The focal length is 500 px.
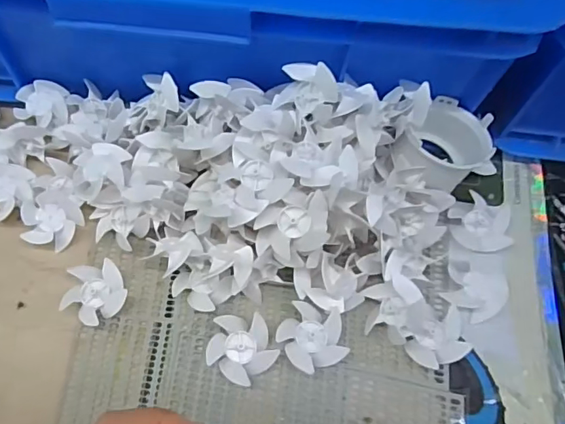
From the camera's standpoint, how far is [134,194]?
29.5 cm

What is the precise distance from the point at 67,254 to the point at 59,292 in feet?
0.083

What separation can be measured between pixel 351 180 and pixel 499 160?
0.476 feet

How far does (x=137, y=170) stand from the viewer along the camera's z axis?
1.001 feet

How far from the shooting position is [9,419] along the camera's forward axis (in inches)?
10.46

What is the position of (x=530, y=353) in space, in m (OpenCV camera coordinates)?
(0.144, 0.084, 0.319)

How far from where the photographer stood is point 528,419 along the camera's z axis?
0.300 m

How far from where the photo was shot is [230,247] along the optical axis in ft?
0.966

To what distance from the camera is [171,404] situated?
0.277 meters

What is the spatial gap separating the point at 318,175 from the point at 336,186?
1.2 cm

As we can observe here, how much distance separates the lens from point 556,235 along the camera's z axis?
1.158 ft

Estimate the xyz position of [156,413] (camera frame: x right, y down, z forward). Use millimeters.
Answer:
(-52, 83, 201)

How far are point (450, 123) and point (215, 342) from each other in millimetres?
201

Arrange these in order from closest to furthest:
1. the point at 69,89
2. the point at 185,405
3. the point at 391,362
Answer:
the point at 185,405, the point at 391,362, the point at 69,89

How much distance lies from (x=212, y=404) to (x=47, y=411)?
95 millimetres

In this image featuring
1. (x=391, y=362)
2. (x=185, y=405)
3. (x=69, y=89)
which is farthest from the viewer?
(x=69, y=89)

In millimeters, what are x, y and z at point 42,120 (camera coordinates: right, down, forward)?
(-168, -64, 332)

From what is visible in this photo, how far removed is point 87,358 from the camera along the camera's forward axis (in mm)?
284

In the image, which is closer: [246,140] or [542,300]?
[246,140]

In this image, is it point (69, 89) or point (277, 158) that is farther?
point (69, 89)

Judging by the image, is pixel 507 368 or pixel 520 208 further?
pixel 520 208

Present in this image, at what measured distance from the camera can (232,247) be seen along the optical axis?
29.5 cm

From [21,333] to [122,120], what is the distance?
149 millimetres
